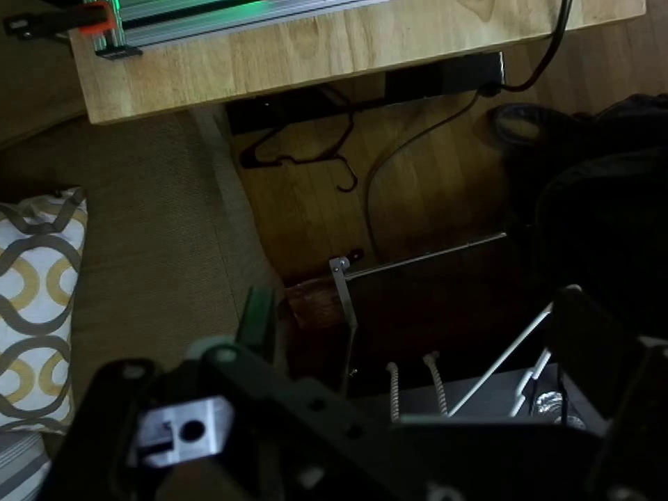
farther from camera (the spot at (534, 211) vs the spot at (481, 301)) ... The spot at (481, 301)
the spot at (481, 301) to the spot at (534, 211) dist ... 0.31 meters
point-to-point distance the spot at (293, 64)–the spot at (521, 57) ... 0.85 meters
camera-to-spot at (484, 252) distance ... 1.31 meters
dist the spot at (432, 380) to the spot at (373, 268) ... 0.41 meters
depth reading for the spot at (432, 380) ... 0.92 meters
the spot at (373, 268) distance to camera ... 1.28 meters
